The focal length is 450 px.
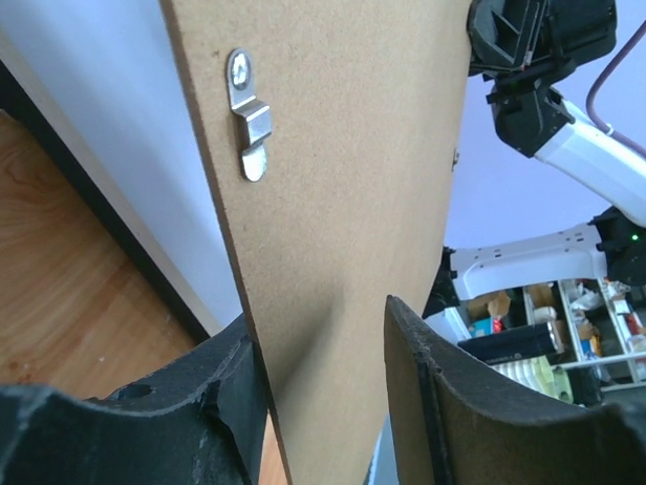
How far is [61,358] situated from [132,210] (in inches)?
4.46

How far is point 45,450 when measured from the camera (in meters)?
0.03

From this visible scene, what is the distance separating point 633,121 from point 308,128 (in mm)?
868

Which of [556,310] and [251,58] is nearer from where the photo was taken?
[251,58]

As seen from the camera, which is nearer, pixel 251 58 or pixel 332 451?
pixel 251 58

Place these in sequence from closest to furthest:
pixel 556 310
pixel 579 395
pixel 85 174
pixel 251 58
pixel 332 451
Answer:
pixel 251 58
pixel 332 451
pixel 85 174
pixel 579 395
pixel 556 310

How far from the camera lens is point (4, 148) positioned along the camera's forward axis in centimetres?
32.2

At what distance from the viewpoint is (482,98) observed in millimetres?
808

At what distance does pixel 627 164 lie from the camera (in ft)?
1.57

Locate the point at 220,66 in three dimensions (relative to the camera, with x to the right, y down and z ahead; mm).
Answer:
(-17, -29, 75)

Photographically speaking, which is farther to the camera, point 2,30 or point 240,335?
point 2,30

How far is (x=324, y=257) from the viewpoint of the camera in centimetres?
13.6

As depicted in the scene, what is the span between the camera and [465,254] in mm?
653

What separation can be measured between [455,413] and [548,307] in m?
4.83

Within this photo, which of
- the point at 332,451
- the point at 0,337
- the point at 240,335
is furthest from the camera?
the point at 0,337

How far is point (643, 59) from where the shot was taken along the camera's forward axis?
0.71 metres

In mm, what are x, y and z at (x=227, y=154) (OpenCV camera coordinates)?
(-17, -16, 82)

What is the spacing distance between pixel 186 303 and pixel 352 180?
25.9 cm

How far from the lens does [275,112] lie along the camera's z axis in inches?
3.71

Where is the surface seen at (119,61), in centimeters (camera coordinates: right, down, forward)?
(-17.1, -15.2, 38.4)

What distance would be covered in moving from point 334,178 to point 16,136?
12.08 inches

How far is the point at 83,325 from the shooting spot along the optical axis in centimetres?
33.1

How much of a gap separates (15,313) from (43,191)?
3.68 inches
